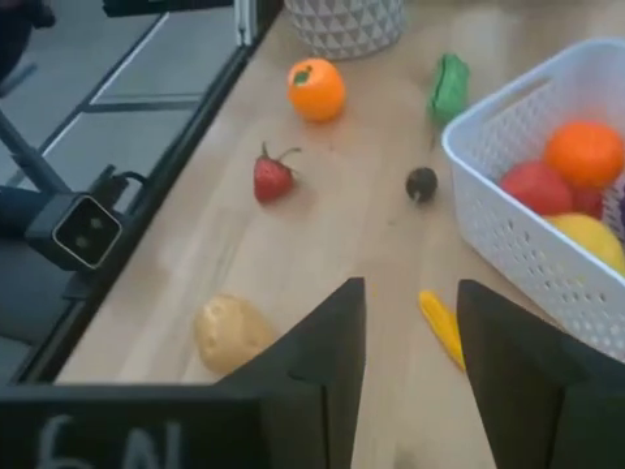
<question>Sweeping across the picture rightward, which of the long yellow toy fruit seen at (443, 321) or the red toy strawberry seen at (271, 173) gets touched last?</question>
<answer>The long yellow toy fruit.</answer>
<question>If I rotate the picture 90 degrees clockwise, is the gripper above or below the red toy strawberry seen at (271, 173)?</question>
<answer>Below.</answer>
